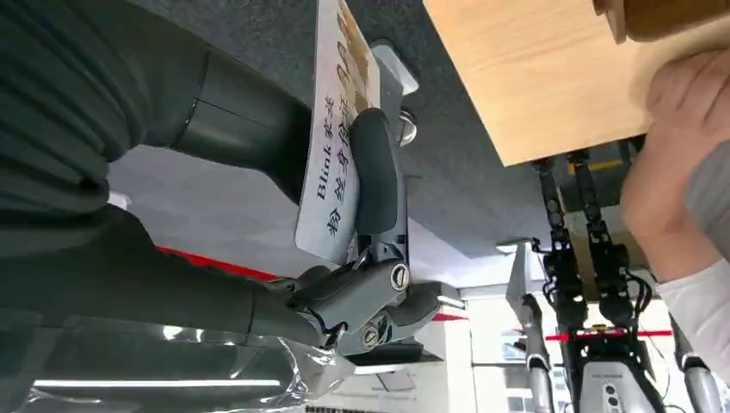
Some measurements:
[request] Is the spot at pixel (579, 43) located more distant from the camera compared to the spot at pixel (622, 259)?
[reply] No.
[request] How far does the camera sit from the spot at pixel (542, 24)?
[reply] 0.32 metres from the camera.
[request] Camera distance of the spot at pixel (564, 28)?
[reply] It's roughly 0.33 metres from the lens.
